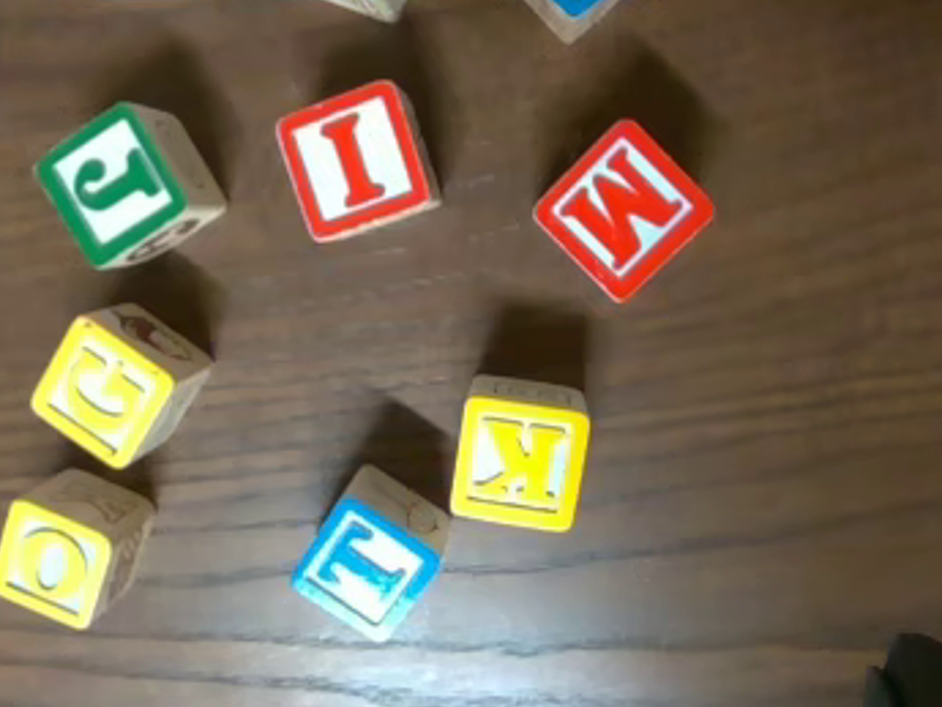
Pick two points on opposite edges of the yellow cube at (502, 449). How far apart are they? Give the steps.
Physical size ≈ 3.0 cm
Edge pixels: (458, 442), (582, 463)
Apparent size = √((582 − 458)² + (463 − 442)²) = 126 px
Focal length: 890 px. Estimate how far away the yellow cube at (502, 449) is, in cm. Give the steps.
Distance from the camera = focal length × physical size / apparent size = 890 × 3.0 / 126 = 21.2 cm
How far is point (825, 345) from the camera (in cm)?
22.7
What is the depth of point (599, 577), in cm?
24.9
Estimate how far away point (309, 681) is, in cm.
26.9
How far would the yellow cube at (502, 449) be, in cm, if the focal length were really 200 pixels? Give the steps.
Distance from the camera = focal length × physical size / apparent size = 200 × 3.0 / 126 = 4.8 cm
